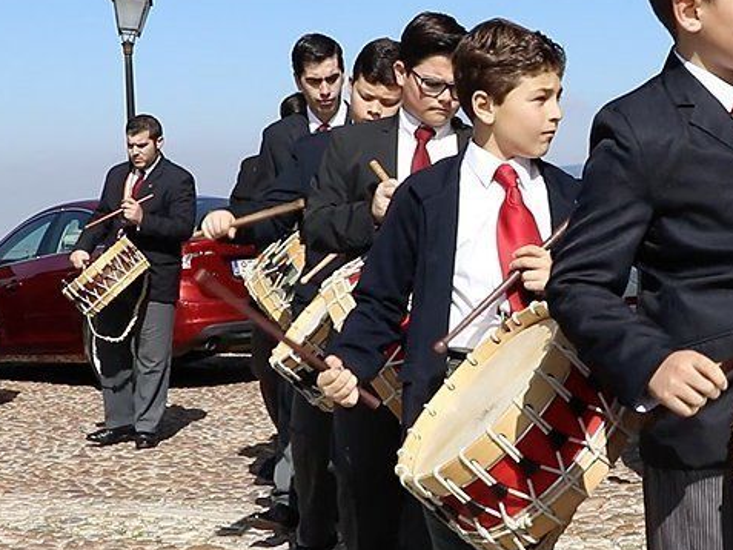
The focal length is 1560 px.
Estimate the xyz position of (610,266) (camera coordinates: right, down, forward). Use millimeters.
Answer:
(425, -15, 2694)

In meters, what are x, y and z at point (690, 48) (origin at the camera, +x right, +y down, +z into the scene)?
(0.58, -0.41, 2.78)

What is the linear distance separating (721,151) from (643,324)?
1.10 feet

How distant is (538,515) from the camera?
2.89m

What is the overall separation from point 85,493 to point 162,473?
0.56 meters

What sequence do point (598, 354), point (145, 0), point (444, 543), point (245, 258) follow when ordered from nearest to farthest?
point (598, 354) → point (444, 543) → point (245, 258) → point (145, 0)

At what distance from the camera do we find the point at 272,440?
386 inches

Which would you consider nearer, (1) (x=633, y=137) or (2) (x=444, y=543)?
(1) (x=633, y=137)

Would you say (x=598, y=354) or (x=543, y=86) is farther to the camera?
(x=543, y=86)

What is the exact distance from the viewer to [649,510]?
2806 millimetres

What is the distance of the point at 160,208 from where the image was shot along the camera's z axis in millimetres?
9672

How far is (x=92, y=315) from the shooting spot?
9733mm

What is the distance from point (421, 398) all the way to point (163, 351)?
6.29 meters

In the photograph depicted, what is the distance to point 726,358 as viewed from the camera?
2658 millimetres

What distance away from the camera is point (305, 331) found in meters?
4.56

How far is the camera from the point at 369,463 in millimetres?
4829

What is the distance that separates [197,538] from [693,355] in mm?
4715

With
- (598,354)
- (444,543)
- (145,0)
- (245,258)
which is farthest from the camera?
(145,0)

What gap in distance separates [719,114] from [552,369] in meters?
0.56

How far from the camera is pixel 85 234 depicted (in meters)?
10.1

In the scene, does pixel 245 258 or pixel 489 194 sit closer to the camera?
pixel 489 194

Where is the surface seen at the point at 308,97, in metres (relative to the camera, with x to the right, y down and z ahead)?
(-0.25, -0.76, 6.74)

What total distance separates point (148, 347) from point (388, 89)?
4.77 meters
